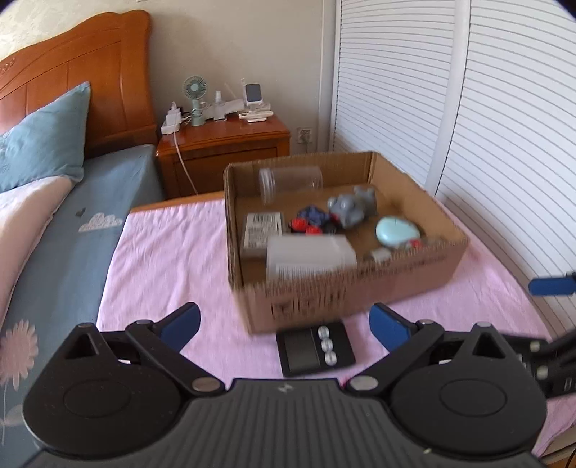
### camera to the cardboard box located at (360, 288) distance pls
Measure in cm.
23.9 cm

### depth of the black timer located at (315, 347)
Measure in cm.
23.8 cm

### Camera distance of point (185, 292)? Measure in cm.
29.8 cm

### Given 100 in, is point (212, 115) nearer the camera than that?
yep

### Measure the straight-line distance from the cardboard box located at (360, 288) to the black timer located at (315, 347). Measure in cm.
7.0 cm

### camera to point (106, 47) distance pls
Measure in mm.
667 mm

